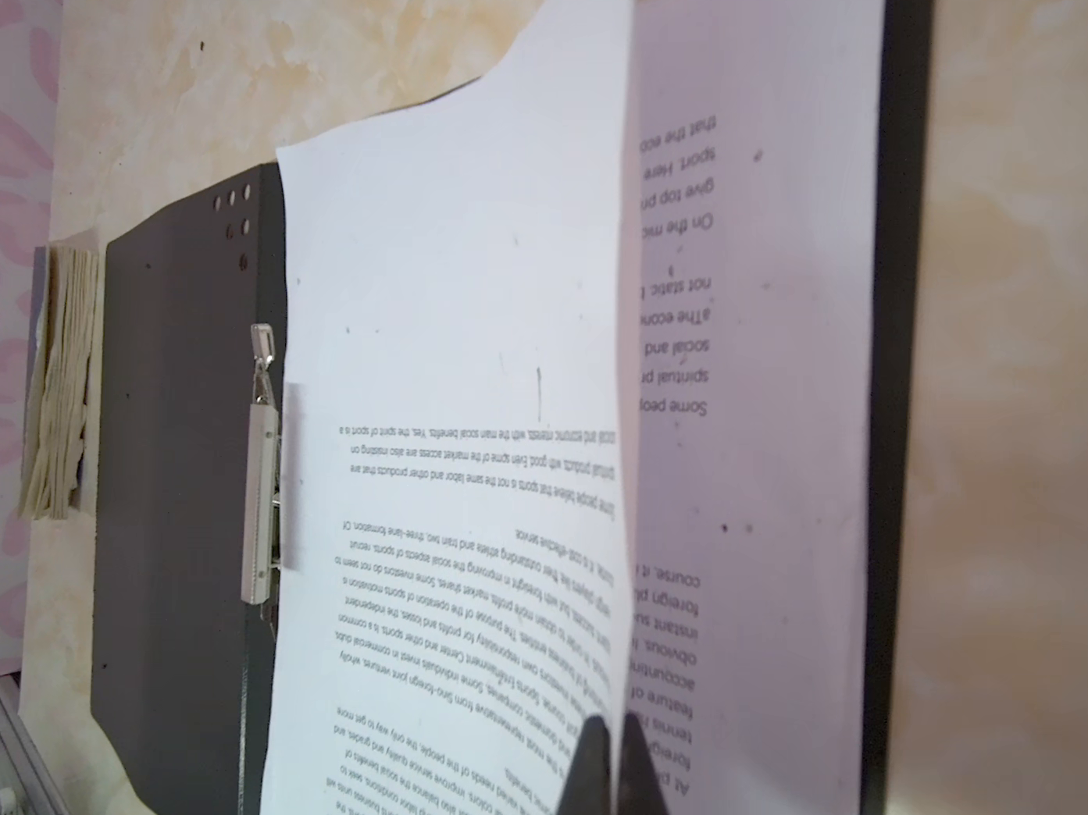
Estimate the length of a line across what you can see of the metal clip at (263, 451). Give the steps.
True span ≈ 10.3 cm
Edge pixels: (258, 604), (268, 324)
Apparent span = sqrt((268 - 258)^2 + (604 - 324)^2) = 280 px
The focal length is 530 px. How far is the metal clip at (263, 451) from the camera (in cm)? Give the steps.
Depth = focal length * true span / apparent span = 530 * 10.3 / 280 = 19.5 cm
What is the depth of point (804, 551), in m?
0.107
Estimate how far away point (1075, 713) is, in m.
0.089
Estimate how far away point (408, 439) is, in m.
0.175
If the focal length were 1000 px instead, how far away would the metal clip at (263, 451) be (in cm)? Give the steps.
Depth = focal length * true span / apparent span = 1000 * 10.3 / 280 = 36.8 cm
